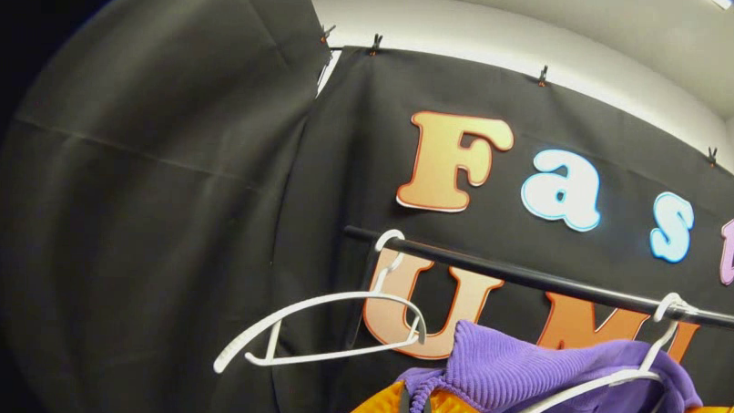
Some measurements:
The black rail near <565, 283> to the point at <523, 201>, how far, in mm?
Approx. 465 millimeters.

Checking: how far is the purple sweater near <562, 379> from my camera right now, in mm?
Approx. 110 millimeters.

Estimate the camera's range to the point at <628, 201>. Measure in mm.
Approx. 543 millimeters.

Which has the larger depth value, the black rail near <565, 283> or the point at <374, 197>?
The point at <374, 197>.

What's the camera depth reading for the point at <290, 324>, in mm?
Approx. 723 millimeters.

